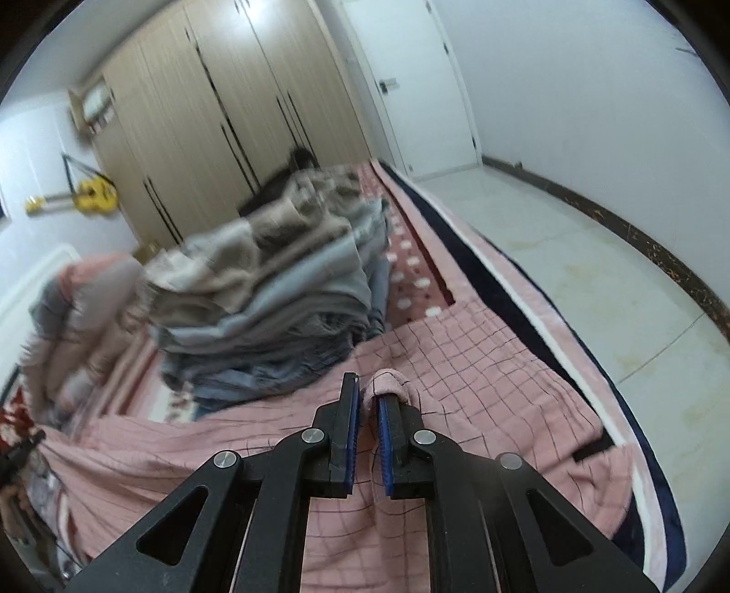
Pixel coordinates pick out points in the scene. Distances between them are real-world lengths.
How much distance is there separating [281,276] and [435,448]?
0.602 ft

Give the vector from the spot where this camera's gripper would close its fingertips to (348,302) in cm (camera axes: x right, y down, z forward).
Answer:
(-1.3, -4.3, 10.3)

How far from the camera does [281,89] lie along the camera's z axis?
4.552 feet

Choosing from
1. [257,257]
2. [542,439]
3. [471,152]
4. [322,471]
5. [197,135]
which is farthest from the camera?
[471,152]

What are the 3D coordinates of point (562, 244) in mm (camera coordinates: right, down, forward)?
(970, -321, 1093)

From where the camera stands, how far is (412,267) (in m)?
0.392

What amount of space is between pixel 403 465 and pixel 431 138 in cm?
272.3

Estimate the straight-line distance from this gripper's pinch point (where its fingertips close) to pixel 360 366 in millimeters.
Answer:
114

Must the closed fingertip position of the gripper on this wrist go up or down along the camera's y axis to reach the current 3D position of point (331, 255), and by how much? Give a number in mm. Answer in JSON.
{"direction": "up", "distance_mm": 78}

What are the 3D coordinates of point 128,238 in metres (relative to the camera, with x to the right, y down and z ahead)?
(-2.035, -0.622, 1.747)

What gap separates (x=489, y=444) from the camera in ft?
0.510

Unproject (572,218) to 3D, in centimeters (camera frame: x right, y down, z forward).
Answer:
(119.2, -52.6, 121.2)

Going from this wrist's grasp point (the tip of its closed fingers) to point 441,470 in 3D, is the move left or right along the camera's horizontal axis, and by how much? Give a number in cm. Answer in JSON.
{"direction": "right", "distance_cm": 1.9}

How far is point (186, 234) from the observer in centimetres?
191.1

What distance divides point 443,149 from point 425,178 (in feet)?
1.130

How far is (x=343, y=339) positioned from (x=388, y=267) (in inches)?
6.08

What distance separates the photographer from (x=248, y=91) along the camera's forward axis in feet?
4.429

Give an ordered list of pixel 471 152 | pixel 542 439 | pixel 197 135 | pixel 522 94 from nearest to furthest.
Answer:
pixel 542 439, pixel 522 94, pixel 197 135, pixel 471 152

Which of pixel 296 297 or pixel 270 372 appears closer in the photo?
pixel 296 297

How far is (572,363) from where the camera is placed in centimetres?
19.1

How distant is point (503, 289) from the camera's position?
29.5cm

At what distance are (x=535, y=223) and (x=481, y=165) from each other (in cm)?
138.4

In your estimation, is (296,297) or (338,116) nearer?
(296,297)

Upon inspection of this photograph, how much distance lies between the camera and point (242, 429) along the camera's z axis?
238 millimetres

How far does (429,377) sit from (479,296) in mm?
125

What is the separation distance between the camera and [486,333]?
0.244 meters

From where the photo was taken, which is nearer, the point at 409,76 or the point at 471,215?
the point at 471,215
